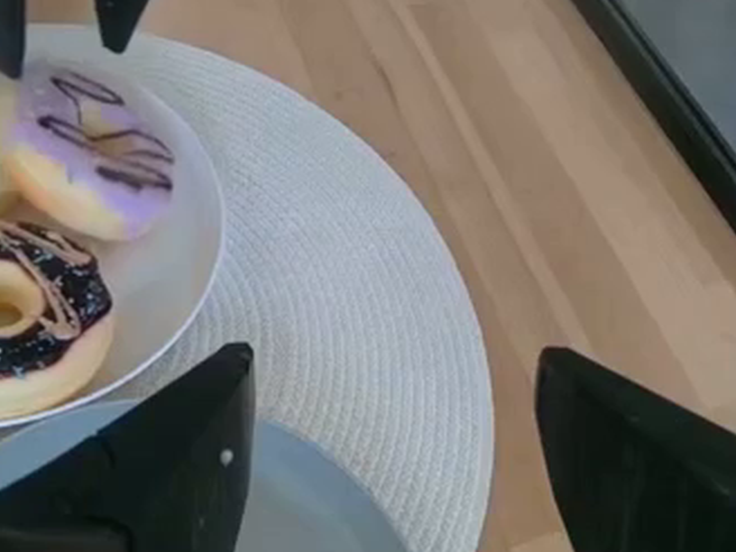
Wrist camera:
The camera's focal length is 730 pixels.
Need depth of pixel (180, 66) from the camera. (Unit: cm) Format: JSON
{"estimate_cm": 39.7}
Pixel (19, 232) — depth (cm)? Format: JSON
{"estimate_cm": 27.6}
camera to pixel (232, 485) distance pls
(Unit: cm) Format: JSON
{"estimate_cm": 9.1}
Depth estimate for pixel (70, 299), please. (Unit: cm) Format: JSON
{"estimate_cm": 26.5}
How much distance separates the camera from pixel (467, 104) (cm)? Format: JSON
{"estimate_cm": 45.8}
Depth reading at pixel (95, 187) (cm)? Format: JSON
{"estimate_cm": 28.1}
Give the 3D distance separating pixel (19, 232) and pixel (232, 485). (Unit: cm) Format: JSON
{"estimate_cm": 22.5}
